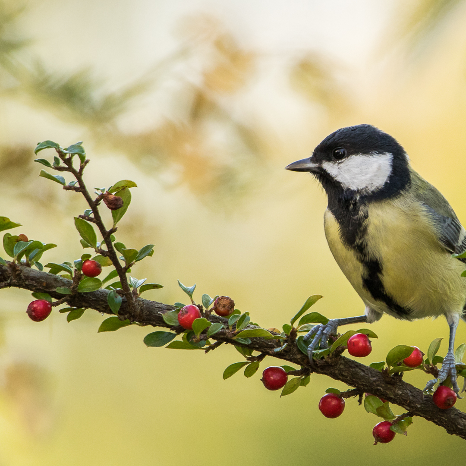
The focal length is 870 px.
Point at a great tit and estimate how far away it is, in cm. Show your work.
Location: (394, 240)
Endpoints: (331, 135), (457, 390)
Span in pixels = sqrt((457 - 331)**2 + (390 - 135)**2) = 284 px
True span ~ 8.3 cm
Depth = focal length * true span / span in pixels = 870 * 8.3 / 284 = 25.4 cm
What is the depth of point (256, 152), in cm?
27.0
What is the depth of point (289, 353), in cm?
18.9
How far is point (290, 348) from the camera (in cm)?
18.9
